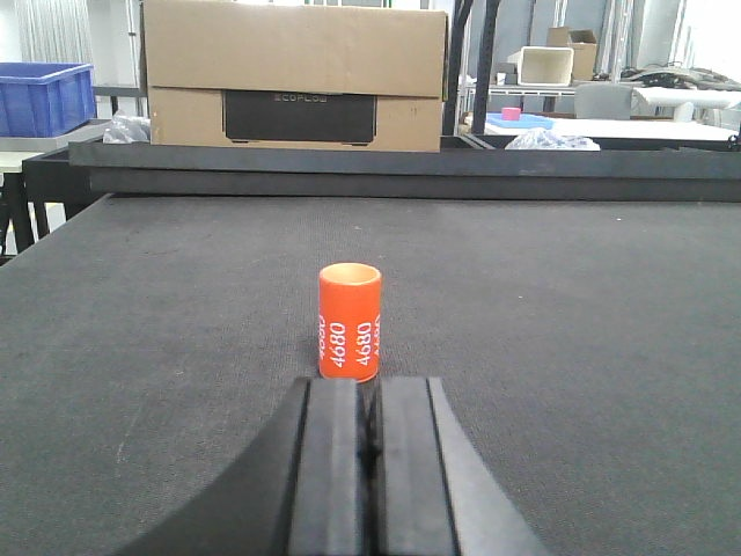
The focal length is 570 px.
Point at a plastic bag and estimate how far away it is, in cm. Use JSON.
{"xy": [538, 139], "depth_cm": 152.1}
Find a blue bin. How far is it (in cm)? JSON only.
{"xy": [48, 99], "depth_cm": 130.2}
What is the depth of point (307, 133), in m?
0.891
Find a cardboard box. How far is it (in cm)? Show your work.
Position in the image: (243, 74)
Edge pixels: (148, 71), (441, 80)
Size in pixels = √((441 − 148)² + (80 − 71)²) = 293 px
Real size ≈ 43.8 cm
Depth = focal length × real size / size in pixels = 570 × 43.8 / 293 = 85.2 cm
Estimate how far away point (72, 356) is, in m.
0.449
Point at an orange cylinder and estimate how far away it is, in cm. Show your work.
Position in the image: (349, 284)
Edge pixels: (319, 321), (379, 323)
Size in pixels = √((379 − 319)² + (323 − 321)²) = 60 px
Real size ≈ 4.3 cm
Depth = focal length × real size / size in pixels = 570 × 4.3 / 60 = 40.9 cm
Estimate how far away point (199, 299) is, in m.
0.553
